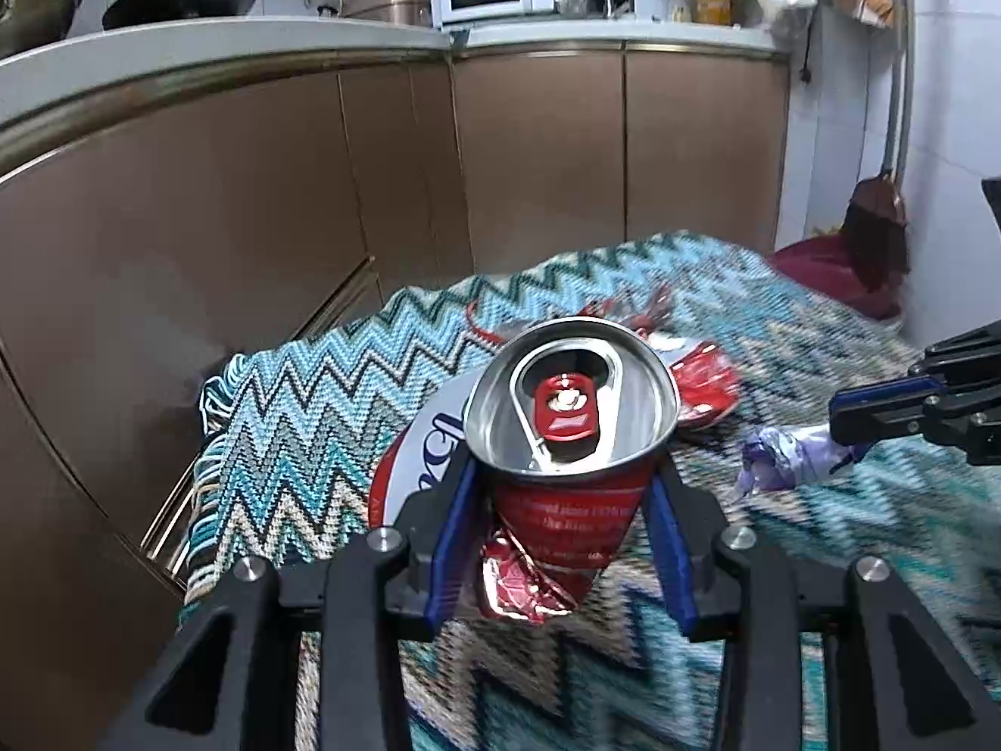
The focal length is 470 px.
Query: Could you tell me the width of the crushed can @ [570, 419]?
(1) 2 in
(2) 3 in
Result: 1
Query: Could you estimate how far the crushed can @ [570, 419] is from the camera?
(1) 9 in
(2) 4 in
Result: 2
